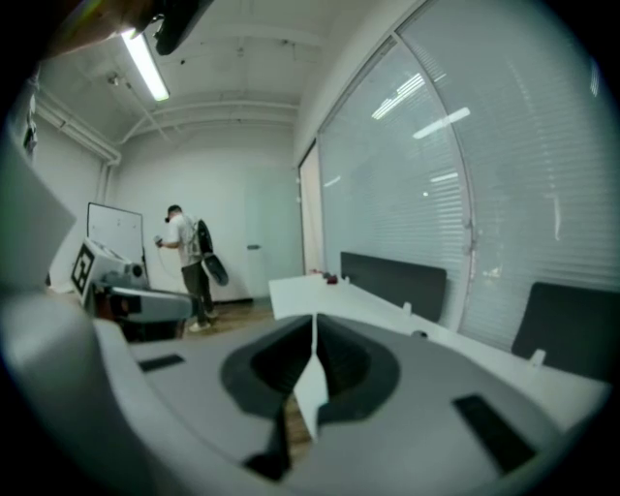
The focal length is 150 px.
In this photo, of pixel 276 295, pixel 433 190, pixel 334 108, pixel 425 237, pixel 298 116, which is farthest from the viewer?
pixel 298 116

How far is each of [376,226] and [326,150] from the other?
3.373 feet

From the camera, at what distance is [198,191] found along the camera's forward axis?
2.041 meters

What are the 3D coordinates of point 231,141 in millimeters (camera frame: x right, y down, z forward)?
(-1502, -1886, 2150)

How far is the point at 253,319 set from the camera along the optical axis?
1894 mm

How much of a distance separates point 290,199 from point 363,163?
1.675 meters

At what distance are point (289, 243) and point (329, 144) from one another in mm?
1605

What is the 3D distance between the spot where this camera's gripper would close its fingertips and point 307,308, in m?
0.742

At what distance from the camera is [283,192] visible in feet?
7.677

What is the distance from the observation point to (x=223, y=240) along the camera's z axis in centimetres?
223.5

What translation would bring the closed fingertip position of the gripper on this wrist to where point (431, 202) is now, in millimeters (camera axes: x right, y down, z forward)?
(515, -228, 400)

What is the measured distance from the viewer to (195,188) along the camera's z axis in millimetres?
2020

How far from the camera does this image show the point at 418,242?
0.588 metres

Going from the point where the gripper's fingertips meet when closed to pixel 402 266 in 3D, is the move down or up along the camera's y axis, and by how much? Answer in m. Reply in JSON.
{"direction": "down", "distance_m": 0.060}

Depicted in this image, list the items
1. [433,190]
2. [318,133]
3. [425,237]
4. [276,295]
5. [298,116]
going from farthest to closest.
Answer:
[298,116]
[318,133]
[276,295]
[425,237]
[433,190]

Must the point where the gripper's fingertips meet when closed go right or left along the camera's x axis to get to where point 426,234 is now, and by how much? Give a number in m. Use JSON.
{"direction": "right", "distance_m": 0.509}

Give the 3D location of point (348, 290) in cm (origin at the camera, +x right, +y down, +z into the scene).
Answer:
(25.9, 33.4, 100.8)

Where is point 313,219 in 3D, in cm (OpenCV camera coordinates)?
(1.5, -41.7, 243.1)

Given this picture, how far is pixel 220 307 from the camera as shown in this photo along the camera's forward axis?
2185mm

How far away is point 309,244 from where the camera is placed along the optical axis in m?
2.560

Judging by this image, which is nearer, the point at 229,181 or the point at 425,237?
the point at 425,237

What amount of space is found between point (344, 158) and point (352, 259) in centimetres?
82.7

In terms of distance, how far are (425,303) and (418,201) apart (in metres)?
0.465

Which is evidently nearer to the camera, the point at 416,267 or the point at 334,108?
the point at 416,267

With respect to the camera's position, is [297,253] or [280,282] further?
[297,253]

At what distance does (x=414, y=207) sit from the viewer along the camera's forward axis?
0.592 metres

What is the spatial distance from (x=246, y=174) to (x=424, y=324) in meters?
2.738
